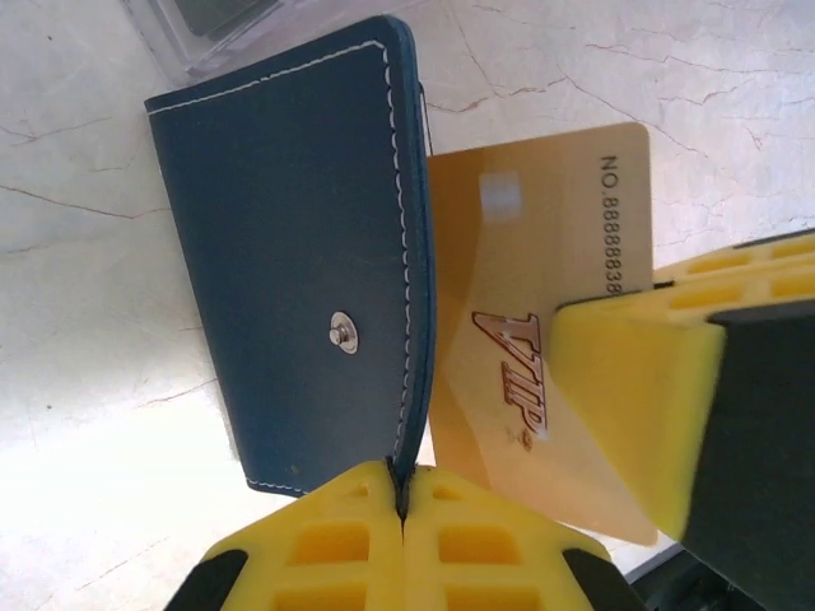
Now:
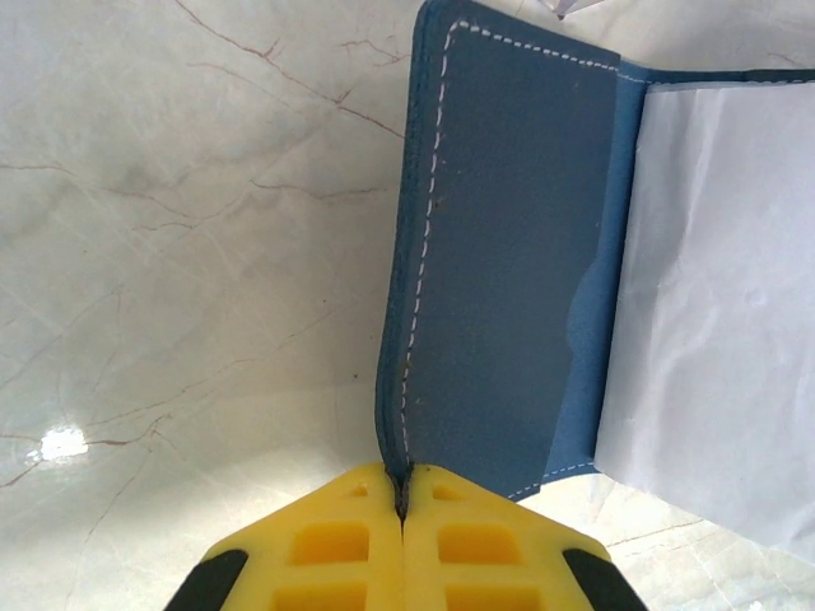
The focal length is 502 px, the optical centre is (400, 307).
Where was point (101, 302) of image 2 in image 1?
out of view
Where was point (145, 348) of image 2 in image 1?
out of view
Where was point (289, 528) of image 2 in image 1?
on the gripper
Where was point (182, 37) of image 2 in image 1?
out of view
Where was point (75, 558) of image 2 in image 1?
out of view
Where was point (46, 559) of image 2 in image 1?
out of view
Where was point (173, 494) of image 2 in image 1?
out of view
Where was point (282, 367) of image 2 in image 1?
out of view
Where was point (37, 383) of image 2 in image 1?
out of view
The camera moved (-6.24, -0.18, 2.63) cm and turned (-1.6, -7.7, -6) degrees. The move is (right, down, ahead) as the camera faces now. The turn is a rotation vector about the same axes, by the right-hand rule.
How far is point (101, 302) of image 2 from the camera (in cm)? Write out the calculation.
Same point in image 1: out of view, so can't triangulate
Estimated depth ≈ 8.7 cm
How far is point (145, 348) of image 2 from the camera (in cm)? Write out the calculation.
Same point in image 1: out of view, so can't triangulate
Estimated depth ≈ 9.2 cm
